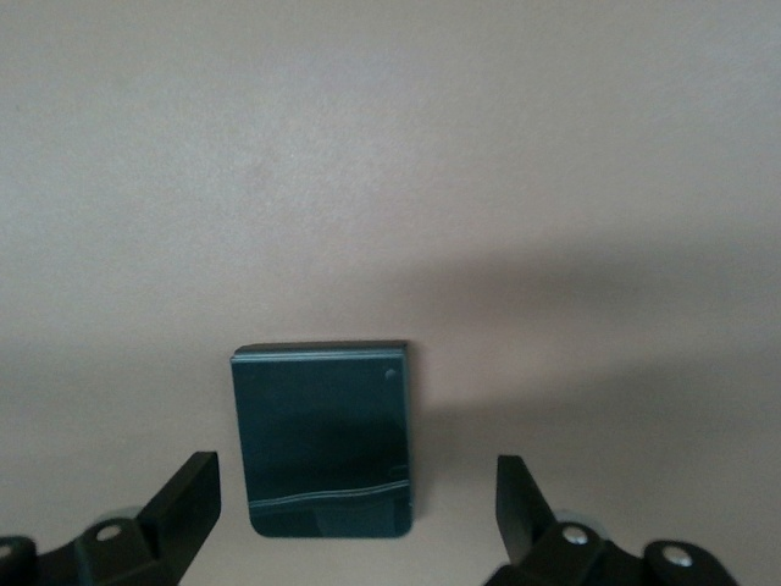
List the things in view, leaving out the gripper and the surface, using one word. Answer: Phone
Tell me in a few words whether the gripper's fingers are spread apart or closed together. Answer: Spread apart
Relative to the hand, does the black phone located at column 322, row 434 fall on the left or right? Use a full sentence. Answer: To bring the tool in line with the black phone located at column 322, row 434, nudge it left.
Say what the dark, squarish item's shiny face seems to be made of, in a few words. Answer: Glossy glass or plastic
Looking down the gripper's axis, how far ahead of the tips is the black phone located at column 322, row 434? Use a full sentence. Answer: The forward offset of the black phone located at column 322, row 434 from the gripper's fingertips along the approach axis is 3.3 cm.
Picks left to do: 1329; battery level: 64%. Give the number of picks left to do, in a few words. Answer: 1329 picks
